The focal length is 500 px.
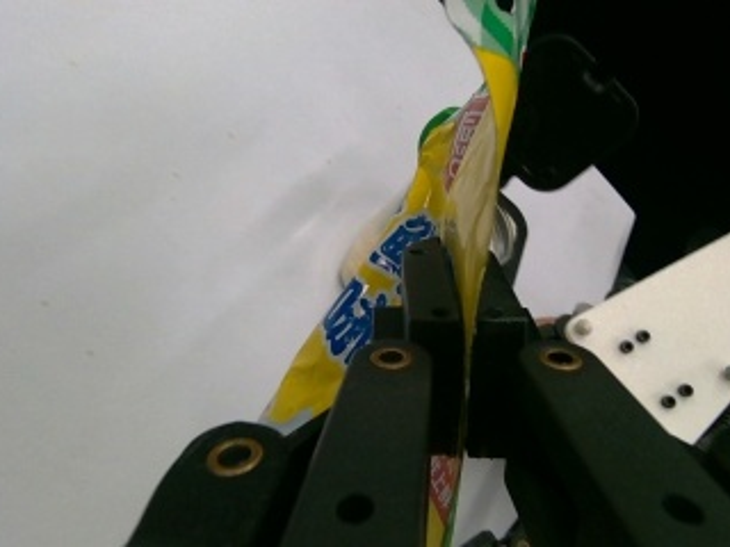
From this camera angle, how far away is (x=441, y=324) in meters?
0.08

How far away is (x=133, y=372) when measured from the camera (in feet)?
0.76

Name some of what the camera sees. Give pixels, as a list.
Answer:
- pouch [391, 283]

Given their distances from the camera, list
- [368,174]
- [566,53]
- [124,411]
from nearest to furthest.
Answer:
[124,411], [566,53], [368,174]

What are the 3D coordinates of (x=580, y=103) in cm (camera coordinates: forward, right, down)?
(25.6, 11.5, -9.0)

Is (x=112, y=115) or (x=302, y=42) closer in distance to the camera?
(x=112, y=115)

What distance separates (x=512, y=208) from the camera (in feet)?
0.95

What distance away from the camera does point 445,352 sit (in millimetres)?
82

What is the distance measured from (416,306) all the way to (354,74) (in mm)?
355

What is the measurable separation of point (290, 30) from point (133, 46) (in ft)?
0.40

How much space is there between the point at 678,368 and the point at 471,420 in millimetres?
112

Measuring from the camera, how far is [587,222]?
486mm

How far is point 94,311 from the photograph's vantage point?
23.4cm

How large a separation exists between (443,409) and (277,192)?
0.25 m

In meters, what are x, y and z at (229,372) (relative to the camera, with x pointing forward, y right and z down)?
(0.252, -0.067, 0.050)

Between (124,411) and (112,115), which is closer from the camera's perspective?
(124,411)

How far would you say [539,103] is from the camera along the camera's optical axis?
26.4cm

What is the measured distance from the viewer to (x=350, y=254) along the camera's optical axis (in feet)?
1.05
